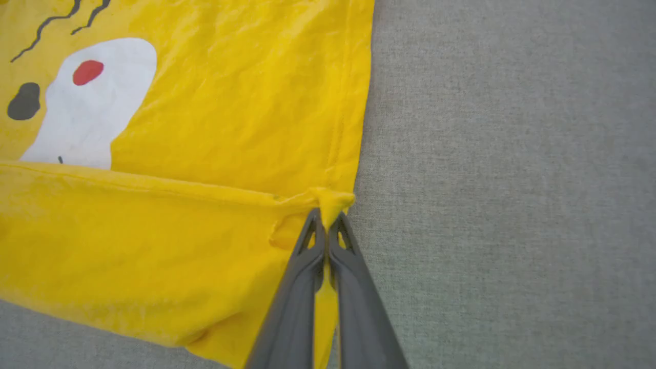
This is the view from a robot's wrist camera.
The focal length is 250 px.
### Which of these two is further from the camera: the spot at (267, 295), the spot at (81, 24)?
spot at (81, 24)

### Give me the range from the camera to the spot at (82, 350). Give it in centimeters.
13.3

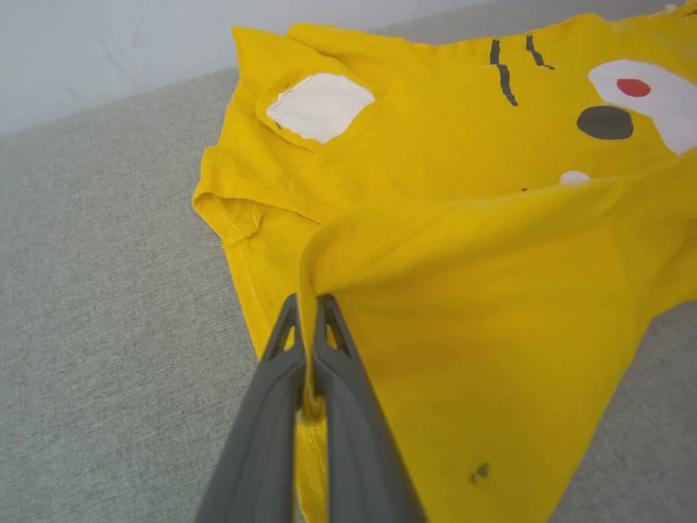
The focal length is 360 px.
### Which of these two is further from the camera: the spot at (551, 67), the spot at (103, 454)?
spot at (551, 67)

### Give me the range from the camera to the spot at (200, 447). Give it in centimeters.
14.1

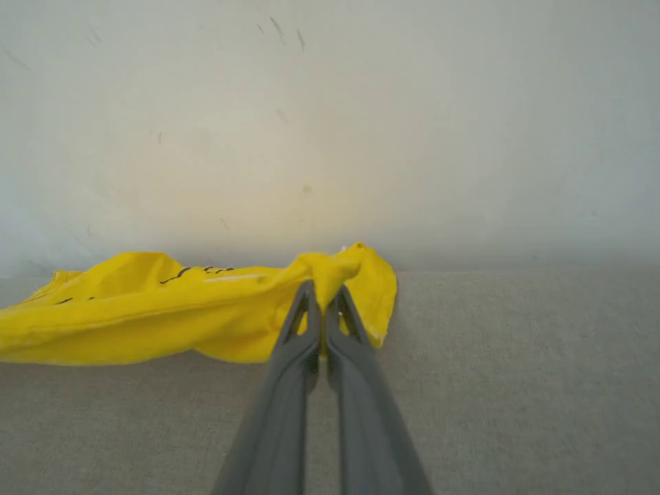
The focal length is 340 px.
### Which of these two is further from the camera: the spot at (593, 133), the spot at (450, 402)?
spot at (593, 133)

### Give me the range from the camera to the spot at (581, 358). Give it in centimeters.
24.0

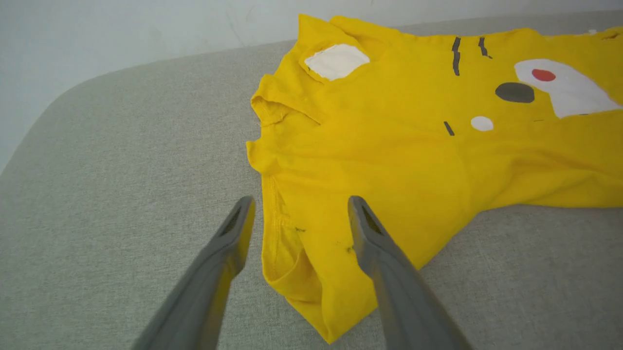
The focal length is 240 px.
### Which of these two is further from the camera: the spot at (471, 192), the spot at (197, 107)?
spot at (197, 107)

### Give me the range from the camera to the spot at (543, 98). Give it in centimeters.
20.8

